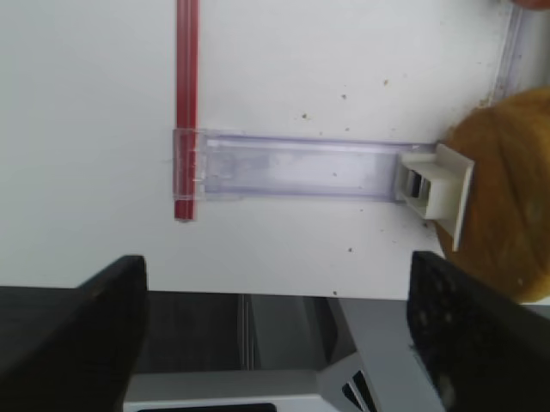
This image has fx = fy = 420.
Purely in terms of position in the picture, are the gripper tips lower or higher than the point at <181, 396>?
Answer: Higher
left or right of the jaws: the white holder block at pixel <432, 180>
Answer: Right
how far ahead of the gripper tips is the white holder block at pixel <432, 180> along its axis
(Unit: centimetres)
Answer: Approx. 7.8 centimetres
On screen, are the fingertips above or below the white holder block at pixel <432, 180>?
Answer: Below
